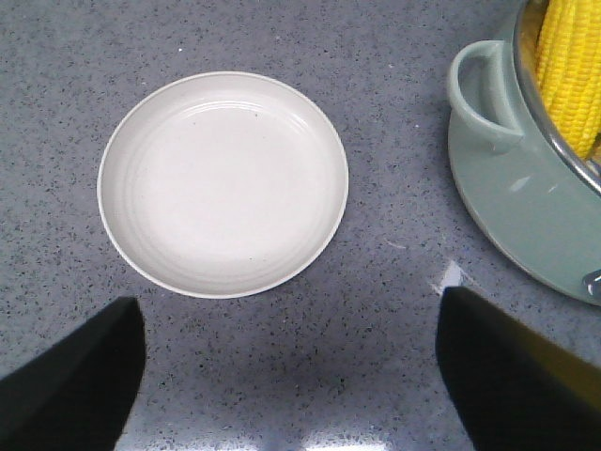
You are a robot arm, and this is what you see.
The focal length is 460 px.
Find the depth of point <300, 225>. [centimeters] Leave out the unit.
36.8
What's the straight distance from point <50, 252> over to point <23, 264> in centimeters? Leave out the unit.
2.1
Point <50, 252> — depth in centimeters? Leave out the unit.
36.6
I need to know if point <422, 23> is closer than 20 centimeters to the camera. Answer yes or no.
No
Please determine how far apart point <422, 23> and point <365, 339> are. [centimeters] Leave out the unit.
31.2
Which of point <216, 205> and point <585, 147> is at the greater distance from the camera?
point <216, 205>
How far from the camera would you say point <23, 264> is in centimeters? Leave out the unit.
36.2
